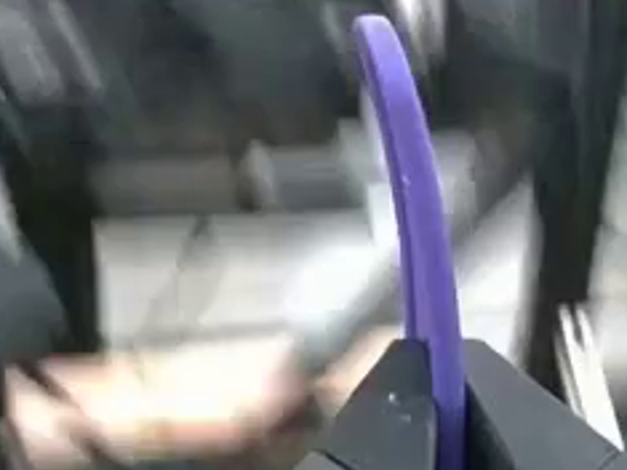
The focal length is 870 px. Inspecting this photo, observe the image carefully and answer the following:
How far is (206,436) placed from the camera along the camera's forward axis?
1.824 ft

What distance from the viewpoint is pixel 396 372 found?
0.316 ft

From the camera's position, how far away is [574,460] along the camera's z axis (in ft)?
0.238

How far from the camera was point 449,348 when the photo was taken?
0.316 ft

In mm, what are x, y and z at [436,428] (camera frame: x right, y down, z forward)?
(12, 19, 83)

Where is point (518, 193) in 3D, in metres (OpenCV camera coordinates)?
(0.124, -0.025, 0.515)

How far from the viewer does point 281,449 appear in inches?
21.19

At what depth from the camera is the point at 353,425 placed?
0.082m

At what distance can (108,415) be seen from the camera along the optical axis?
1.969 ft

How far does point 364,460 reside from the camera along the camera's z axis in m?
0.074

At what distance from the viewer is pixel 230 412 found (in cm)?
57.8
